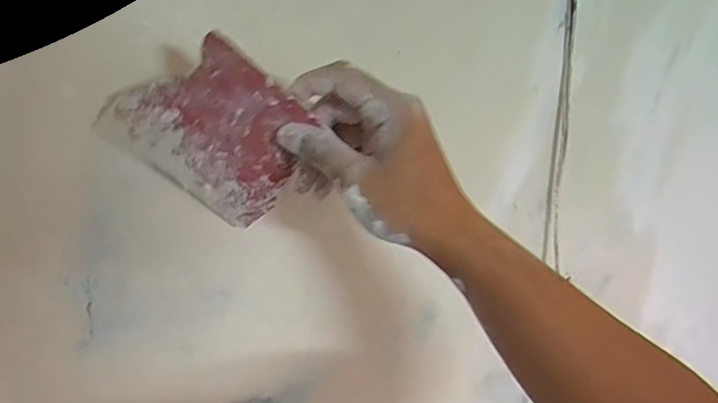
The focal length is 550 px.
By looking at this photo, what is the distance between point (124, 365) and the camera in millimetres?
407

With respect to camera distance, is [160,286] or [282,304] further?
[282,304]

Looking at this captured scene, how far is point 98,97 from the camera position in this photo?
337mm

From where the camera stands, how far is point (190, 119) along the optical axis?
0.344 metres

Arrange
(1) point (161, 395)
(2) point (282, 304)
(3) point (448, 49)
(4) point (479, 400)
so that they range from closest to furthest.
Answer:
(1) point (161, 395) → (2) point (282, 304) → (3) point (448, 49) → (4) point (479, 400)

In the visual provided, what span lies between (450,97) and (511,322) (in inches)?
12.93

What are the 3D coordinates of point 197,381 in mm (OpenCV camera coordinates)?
(-133, 149, 451)

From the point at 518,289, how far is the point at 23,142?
0.312 meters

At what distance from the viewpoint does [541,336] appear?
1.088 ft

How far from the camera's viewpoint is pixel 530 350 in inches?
13.34

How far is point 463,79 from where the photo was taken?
0.582 metres

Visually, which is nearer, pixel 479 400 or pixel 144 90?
pixel 144 90

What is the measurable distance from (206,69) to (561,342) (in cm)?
26.7

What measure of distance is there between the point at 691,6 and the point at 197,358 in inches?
30.24

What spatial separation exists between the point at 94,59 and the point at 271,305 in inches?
9.48

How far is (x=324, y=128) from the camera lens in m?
0.352

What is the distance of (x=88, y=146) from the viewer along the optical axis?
1.127ft

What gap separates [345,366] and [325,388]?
0.029 meters

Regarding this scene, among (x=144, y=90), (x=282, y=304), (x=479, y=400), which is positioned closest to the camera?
(x=144, y=90)

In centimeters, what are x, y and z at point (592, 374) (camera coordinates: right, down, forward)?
(14.0, 10.4, 32.7)

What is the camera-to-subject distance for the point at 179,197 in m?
0.384

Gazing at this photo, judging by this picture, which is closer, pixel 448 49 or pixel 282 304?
pixel 282 304

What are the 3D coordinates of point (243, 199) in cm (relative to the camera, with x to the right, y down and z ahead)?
(-8.3, -0.1, 39.1)
